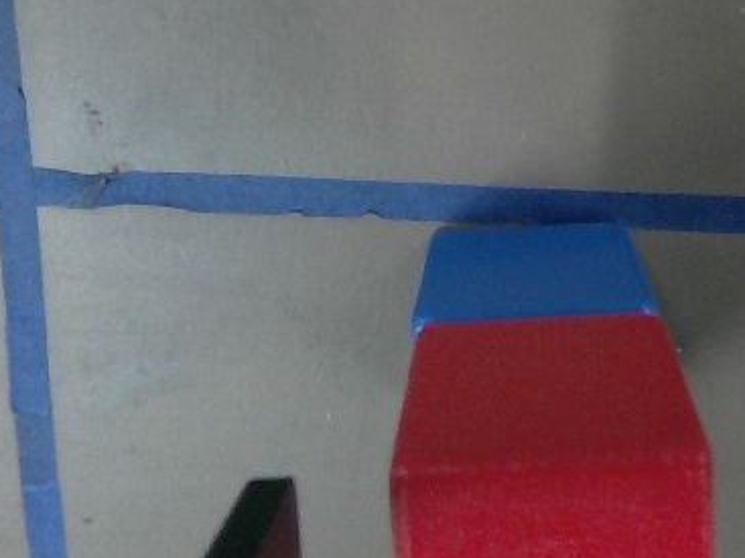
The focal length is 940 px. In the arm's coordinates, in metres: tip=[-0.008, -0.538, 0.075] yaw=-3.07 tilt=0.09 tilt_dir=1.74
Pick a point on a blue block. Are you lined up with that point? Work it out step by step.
Blue block: pixel (530, 272)
Spot straight below the gripper: (579, 493)
Offset right in the image ≈ -0.006 m
Offset up in the image ≈ 0.023 m
Image right, in the arm's axes = (cos(yaw), sin(yaw)) = (cos(-3.07), sin(-3.07)) = (-0.997, -0.072)
Image up, in the arm's axes = (-sin(yaw), cos(yaw)) = (0.072, -0.997)
Move = offset right × image right + offset up × image up = -0.006 × (-0.997, -0.072) + 0.023 × (0.072, -0.997) = (0.008, -0.022) m
Target = tip + move = (-0.008, -0.538) + (0.008, -0.022) = (0.000, -0.560) m
Distance to move = √(0.008² + (-0.022)²) = 0.023 m
Lined up (within 0.02 m)? 0.023 ≥ 0.02, so no
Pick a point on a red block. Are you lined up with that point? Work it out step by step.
Red block: pixel (551, 481)
Spot straight below the gripper: (579, 493)
Offset right in the image ≈ -0.005 m
Offset up in the image ≈ 0.011 m
Image right, in the arm's axes = (cos(yaw), sin(yaw)) = (cos(-3.07), sin(-3.07)) = (-0.997, -0.072)
Image up, in the arm's axes = (-sin(yaw), cos(yaw)) = (0.072, -0.997)
Move = offset right × image right + offset up × image up = -0.005 × (-0.997, -0.072) + 0.011 × (0.072, -0.997) = (0.006, -0.011) m
Target = tip + move = (-0.008, -0.538) + (0.006, -0.011) = (-0.002, -0.549) m
Distance to move = √(0.006² + (-0.011)²) = 0.013 m
Lined up (within 0.02 m)? 0.013 < 0.02, so yes
